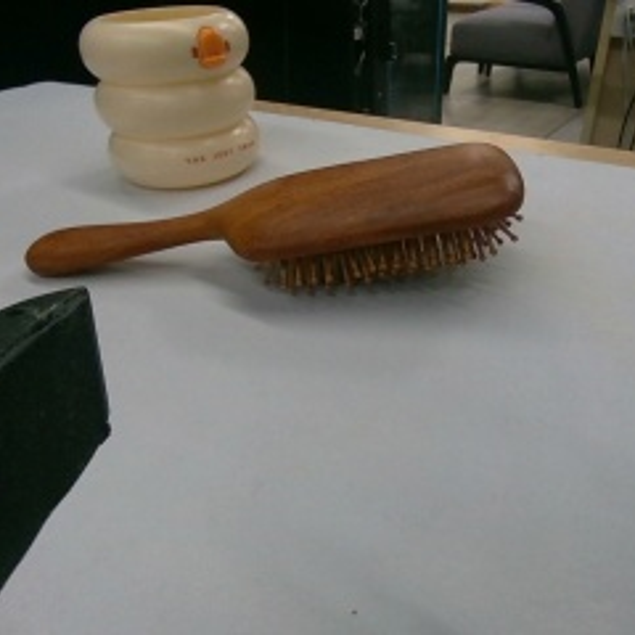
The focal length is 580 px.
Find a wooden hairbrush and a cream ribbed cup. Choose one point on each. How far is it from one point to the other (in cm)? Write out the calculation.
Wooden hairbrush: at (316, 218), depth: about 24.1 cm
Cream ribbed cup: at (170, 99), depth: about 34.3 cm
Offset in the image plane: about 12.8 cm
Depth offset = 34.3 - 24.1 = 10.2 cm
Distance = sqrt(offset in the image plane^2 + depth offset^2) = sqrt(12.8^2 + 10.2^2) = 16.4 cm
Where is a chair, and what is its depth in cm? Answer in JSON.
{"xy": [519, 41], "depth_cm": 297.5}
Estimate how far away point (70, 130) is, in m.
0.507
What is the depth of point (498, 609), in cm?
13.8
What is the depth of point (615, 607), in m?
0.137
